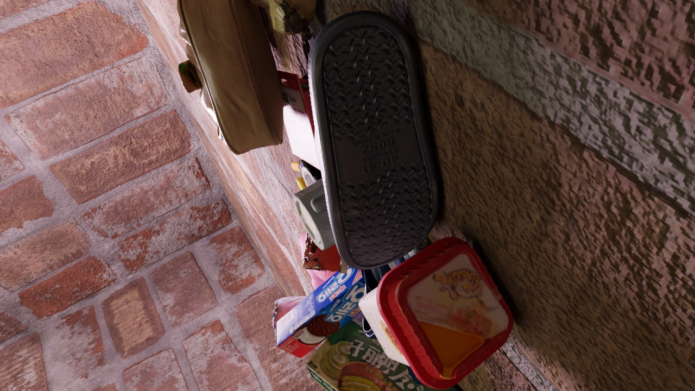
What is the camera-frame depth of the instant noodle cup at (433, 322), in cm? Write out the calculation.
Edges: (406, 259), (475, 368)
Actual size parallel to the image plane ≈ 12.9 cm
Size in the image = sqrt((475 - 406)^2 + (368 - 259)^2) = 129 px
Focal length ≈ 500 px
Depth = focal length * actual size / size in the image = 500 * 12.9 / 129 = 50.0 cm
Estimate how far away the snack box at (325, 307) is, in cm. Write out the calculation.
Edges: (277, 346), (363, 278)
Actual size parallel to the image plane ≈ 18.0 cm
Size in the image = sqrt((363 - 277)^2 + (346 - 278)^2) = 110 px
Depth = focal length * actual size / size in the image = 500 * 18.0 / 110 = 81.8 cm
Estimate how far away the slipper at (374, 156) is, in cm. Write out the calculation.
Edges: (354, 11), (395, 260)
Actual size parallel to the image plane ≈ 24.0 cm
Size in the image = sqrt((395 - 354)^2 + (260 - 11)^2) = 252 px
Depth = focal length * actual size / size in the image = 500 * 24.0 / 252 = 47.6 cm
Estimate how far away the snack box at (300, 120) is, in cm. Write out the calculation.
Edges: (291, 73), (306, 162)
Actual size parallel to the image plane ≈ 12.0 cm
Size in the image = sqrt((306 - 291)^2 + (162 - 73)^2) = 90 px
Depth = focal length * actual size / size in the image = 500 * 12.0 / 90 = 66.7 cm
